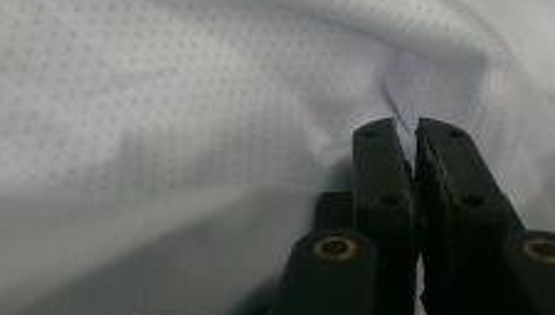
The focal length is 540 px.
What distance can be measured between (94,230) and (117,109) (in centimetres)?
2.1

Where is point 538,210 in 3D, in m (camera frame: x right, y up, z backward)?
(0.083, -0.017, -0.162)

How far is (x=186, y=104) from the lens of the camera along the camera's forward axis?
10.6 cm

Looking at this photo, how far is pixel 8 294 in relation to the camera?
8.7 cm

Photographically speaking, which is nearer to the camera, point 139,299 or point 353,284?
point 353,284

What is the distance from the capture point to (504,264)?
66 mm

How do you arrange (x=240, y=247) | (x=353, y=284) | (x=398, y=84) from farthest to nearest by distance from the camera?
(x=398, y=84) > (x=240, y=247) > (x=353, y=284)

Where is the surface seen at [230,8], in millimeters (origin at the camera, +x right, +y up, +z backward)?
(-9, 31, -111)

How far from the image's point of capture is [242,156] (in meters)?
0.093

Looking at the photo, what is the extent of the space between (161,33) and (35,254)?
0.045m

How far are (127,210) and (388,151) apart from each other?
0.152 ft

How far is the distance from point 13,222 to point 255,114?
0.041 metres

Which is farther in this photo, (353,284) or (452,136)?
(452,136)

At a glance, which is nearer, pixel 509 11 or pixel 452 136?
pixel 452 136

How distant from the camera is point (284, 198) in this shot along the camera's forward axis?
9.7cm

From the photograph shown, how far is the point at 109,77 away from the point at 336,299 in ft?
0.200

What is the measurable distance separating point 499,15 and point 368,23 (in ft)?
0.339

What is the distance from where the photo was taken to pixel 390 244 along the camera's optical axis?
0.077 metres

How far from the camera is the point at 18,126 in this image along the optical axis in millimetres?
92

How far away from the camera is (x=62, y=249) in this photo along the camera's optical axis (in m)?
0.092

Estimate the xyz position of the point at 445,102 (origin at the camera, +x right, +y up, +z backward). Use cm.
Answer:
(3.8, 1.3, -11.8)

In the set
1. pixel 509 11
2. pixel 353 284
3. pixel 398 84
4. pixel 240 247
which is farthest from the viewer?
pixel 509 11

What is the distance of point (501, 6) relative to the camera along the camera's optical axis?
0.576ft
